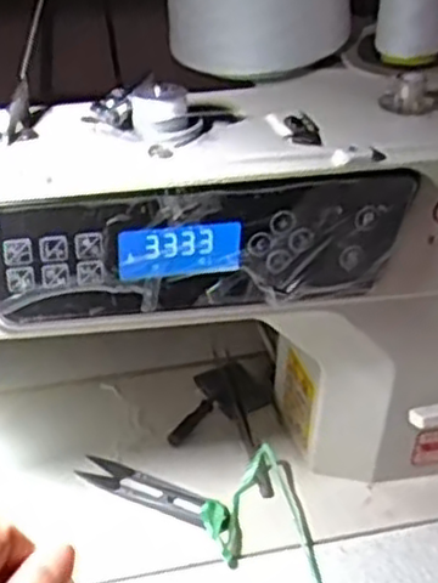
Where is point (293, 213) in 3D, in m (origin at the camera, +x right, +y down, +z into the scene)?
(0.033, -0.035, 0.398)

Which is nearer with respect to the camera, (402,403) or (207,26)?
(402,403)

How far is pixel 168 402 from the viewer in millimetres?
564

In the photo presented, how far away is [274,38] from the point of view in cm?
72.0

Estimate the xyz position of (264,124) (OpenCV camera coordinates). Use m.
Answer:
(0.020, -0.077, 0.413)

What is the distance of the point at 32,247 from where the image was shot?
1.226 feet

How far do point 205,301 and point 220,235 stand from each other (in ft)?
0.110

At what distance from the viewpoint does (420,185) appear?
0.404 meters

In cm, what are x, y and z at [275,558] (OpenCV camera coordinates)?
(3.1, 14.5, 45.7)

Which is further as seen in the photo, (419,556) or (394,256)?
(419,556)

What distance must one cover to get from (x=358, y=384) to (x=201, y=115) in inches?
6.73

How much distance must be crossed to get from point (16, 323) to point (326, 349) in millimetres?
168

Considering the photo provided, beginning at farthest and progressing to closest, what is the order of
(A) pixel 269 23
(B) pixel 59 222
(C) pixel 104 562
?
(A) pixel 269 23 → (C) pixel 104 562 → (B) pixel 59 222

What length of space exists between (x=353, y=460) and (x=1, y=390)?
237 millimetres

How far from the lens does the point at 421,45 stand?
28.14 inches

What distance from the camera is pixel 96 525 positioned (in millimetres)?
481

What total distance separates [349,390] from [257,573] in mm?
113

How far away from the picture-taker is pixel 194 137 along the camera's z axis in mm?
398

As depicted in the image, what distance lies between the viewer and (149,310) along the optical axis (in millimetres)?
404

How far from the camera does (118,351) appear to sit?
0.591 metres

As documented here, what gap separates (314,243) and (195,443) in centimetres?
18.4

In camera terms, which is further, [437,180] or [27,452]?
[27,452]

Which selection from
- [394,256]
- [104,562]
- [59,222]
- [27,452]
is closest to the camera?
[59,222]
